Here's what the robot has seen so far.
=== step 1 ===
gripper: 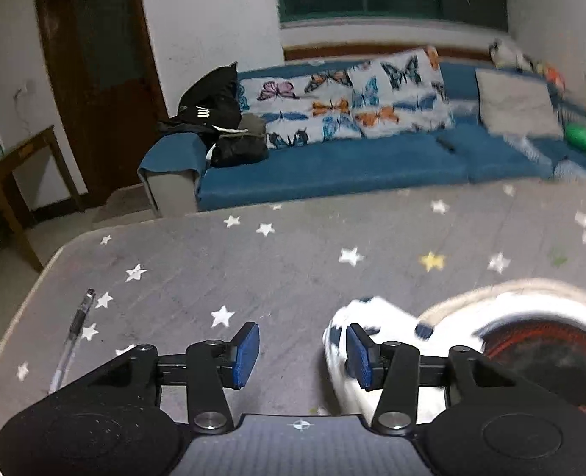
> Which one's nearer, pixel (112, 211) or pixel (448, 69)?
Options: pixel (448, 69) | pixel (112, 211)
pixel (448, 69)
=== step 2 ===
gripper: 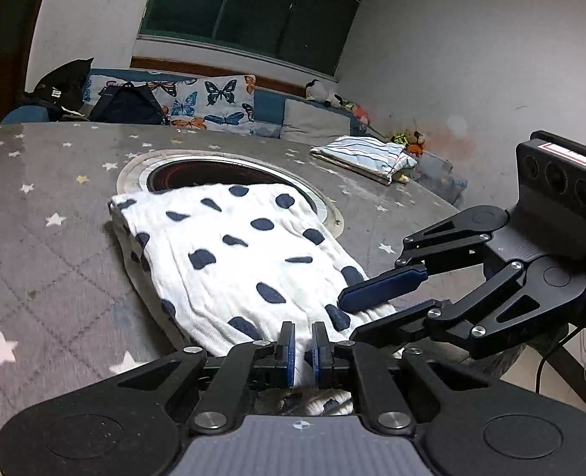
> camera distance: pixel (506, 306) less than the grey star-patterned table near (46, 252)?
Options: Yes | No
Yes
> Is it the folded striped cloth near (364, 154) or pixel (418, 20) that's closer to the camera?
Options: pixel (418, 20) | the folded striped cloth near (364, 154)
the folded striped cloth near (364, 154)
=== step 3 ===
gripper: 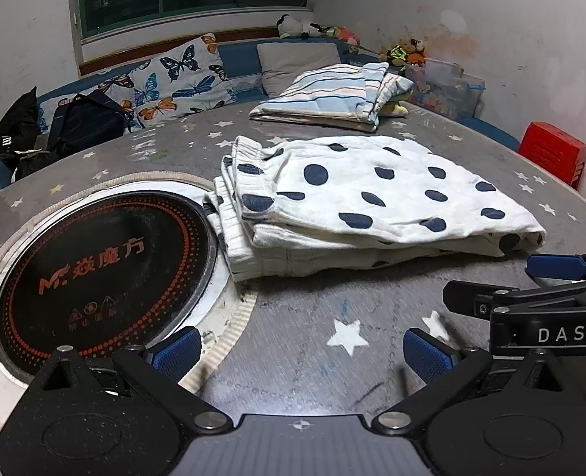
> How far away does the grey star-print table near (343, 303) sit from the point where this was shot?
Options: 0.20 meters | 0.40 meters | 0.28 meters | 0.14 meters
0.20 meters
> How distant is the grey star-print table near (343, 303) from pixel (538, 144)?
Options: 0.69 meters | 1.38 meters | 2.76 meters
1.38 meters
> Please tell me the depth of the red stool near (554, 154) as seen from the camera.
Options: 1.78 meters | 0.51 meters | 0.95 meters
0.95 meters
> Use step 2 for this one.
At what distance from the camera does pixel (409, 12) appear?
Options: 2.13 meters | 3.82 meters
2.13 meters
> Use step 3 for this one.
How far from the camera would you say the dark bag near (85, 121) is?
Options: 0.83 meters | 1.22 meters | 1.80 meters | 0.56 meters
1.22 meters
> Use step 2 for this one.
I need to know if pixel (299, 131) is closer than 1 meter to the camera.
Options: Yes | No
No
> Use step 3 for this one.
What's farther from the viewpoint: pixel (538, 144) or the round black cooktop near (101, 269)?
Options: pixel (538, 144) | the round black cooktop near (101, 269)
pixel (538, 144)
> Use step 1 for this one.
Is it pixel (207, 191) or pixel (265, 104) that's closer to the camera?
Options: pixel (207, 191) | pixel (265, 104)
pixel (207, 191)
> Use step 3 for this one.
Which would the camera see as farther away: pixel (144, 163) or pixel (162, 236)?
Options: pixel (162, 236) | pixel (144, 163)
pixel (144, 163)
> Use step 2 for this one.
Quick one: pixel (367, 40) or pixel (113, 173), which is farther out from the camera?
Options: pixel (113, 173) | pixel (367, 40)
pixel (367, 40)
